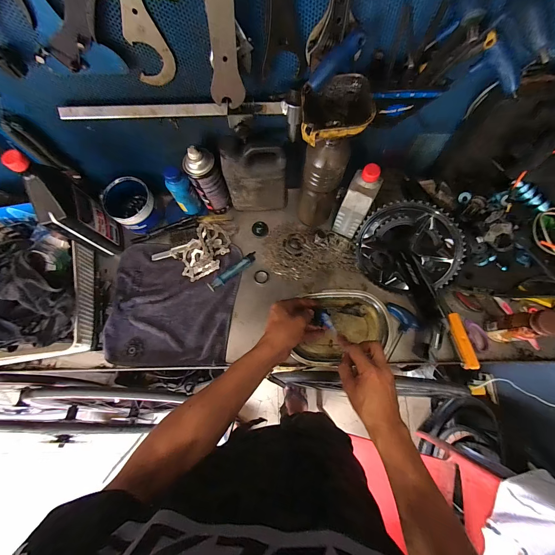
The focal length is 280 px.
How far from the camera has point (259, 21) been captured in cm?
35.8

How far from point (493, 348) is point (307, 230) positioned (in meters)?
0.457

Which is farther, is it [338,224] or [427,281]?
[338,224]

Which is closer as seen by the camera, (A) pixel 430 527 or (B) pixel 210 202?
(A) pixel 430 527

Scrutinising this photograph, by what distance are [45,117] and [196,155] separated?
0.879ft

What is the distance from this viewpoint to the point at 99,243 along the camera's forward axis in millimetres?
606

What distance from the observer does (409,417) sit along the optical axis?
1.275 m

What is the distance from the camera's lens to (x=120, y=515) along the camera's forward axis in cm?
26.8

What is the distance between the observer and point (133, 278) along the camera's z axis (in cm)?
64.8

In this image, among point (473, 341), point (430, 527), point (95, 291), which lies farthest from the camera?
point (95, 291)

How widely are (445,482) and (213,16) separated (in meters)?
1.235

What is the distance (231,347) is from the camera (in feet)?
1.920

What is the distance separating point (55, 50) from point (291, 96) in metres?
0.324

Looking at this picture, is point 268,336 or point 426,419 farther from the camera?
point 426,419

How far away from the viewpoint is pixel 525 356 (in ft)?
1.840

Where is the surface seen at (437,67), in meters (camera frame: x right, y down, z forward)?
(0.213, -0.280, 0.372)

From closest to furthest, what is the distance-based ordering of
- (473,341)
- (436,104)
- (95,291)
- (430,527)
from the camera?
(430,527)
(436,104)
(473,341)
(95,291)

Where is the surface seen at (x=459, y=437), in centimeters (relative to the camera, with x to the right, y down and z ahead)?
(69.5, 61.1, 106.6)

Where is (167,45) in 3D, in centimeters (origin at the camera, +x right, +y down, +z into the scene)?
(-15.2, -32.2, 38.7)

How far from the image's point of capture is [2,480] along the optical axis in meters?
1.473

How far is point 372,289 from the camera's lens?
2.044 feet

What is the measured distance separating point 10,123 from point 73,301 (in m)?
0.328

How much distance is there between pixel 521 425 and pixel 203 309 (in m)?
1.061
